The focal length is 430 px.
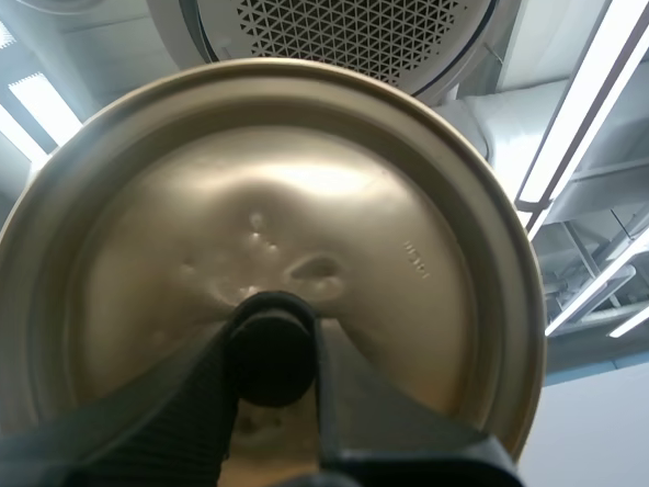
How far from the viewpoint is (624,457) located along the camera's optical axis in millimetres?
399

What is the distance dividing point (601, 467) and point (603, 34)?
1.558m

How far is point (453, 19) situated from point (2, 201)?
2.598 meters

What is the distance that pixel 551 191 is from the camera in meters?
2.275

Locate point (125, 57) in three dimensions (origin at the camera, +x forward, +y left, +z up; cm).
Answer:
(206.0, 97.1, 90.8)

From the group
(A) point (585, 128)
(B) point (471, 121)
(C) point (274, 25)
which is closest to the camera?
(C) point (274, 25)

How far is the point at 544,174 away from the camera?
2162mm

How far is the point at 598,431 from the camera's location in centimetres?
41.1

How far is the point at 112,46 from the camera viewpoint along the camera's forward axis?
200.3cm

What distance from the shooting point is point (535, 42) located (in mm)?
2055

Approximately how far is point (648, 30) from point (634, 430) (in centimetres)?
154.5

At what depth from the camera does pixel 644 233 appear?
3.232 m

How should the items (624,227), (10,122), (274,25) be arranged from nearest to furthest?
(274,25), (10,122), (624,227)

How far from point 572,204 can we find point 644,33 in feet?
5.261

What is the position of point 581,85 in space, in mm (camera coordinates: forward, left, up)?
(1628, -999, 616)

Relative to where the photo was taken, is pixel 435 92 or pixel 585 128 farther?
pixel 585 128

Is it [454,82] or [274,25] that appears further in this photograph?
[454,82]

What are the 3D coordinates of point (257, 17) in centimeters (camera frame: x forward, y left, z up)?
(109.2, 17.5, 58.7)

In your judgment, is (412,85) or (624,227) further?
(624,227)

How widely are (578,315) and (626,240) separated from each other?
1.722 m

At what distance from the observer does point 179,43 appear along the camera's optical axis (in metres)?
1.137

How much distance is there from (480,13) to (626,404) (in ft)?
3.598

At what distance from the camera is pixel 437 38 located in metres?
1.213
